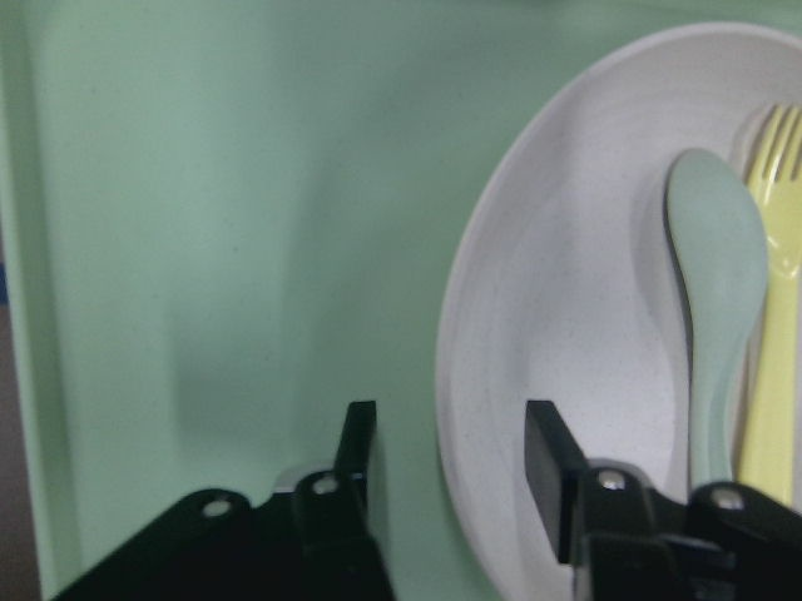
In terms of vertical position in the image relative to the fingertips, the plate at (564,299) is further up.
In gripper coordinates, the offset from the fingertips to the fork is 11 centimeters to the right, 7 centimeters up and 5 centimeters forward.
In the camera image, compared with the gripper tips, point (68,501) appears lower.
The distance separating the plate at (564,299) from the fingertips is 5 centimeters.
